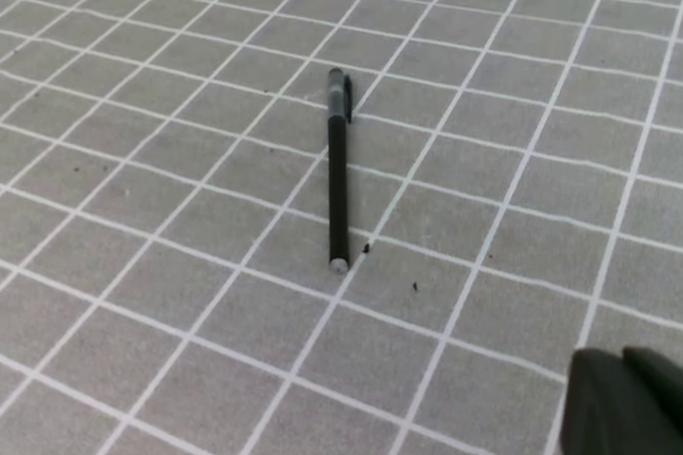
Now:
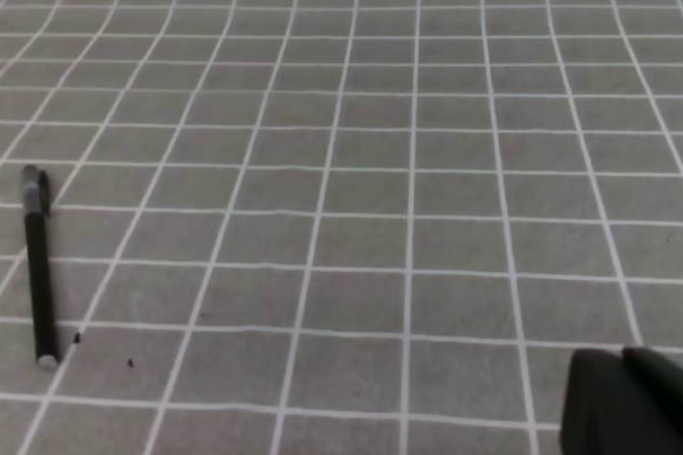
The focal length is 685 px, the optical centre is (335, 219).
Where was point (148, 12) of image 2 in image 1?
out of view
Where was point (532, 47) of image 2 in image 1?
out of view
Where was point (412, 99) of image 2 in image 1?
out of view
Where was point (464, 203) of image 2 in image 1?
out of view
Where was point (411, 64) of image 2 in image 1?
out of view
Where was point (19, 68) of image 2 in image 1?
out of view
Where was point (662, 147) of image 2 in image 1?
out of view
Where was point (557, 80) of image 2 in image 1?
out of view
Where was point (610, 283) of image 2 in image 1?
out of view
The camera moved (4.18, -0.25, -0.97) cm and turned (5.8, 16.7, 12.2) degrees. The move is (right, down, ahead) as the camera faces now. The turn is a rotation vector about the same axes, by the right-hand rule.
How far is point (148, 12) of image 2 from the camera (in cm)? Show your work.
Match in image 1: out of view, so can't triangulate
Estimated depth ≈ 48.6 cm
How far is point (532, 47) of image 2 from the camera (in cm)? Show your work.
Match in image 1: out of view, so can't triangulate
Estimated depth ≈ 43.8 cm
